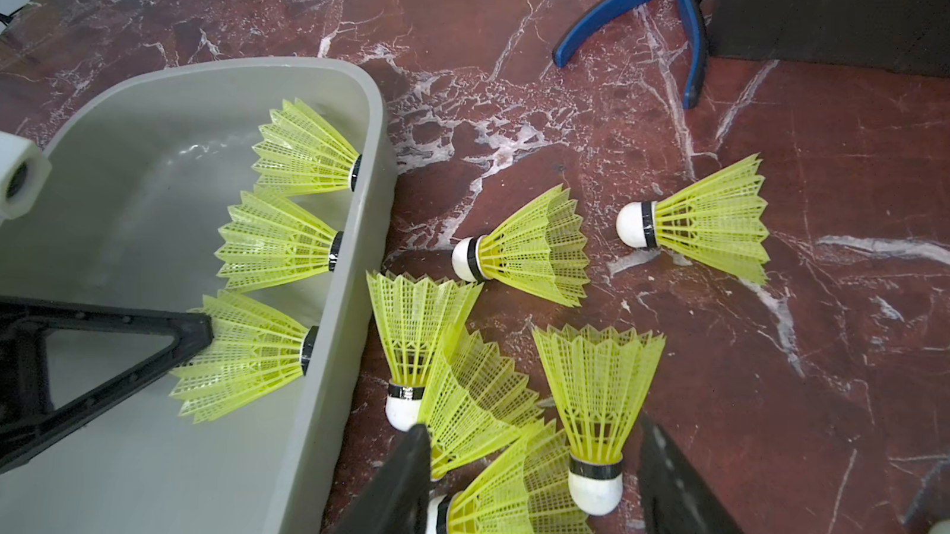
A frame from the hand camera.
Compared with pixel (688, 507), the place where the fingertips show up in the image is higher.
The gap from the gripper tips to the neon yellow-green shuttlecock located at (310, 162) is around 24 centimetres.
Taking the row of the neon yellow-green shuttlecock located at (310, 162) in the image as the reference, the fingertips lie below it.
